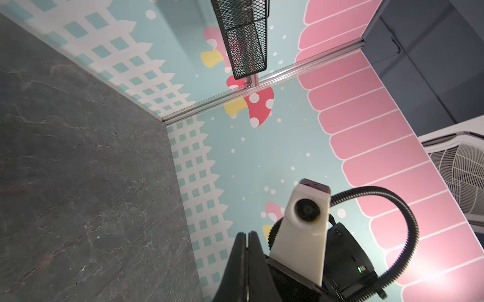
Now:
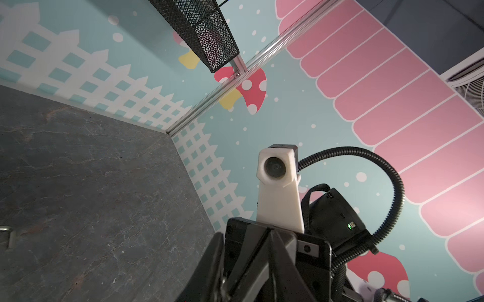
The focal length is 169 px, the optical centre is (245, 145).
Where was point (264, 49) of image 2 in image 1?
[277, 71]
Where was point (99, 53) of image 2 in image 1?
[126, 23]
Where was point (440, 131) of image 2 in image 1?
[413, 189]
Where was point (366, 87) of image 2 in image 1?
[360, 133]
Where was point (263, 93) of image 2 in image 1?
[268, 110]
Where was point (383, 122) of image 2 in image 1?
[369, 168]
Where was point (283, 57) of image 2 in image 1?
[294, 84]
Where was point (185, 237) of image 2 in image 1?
[162, 235]
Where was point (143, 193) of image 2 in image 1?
[130, 178]
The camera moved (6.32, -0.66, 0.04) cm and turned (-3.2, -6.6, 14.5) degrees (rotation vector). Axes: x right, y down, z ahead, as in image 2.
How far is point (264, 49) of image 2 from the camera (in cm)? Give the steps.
In image 1: (277, 71)
Lens distortion: small, but non-square pixels can throw off triangulation
Estimated depth ≈ 71.5 cm
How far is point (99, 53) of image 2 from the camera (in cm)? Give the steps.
In image 1: (126, 23)
Lens distortion: small, but non-square pixels can throw off triangulation
Estimated depth ≈ 41.3 cm
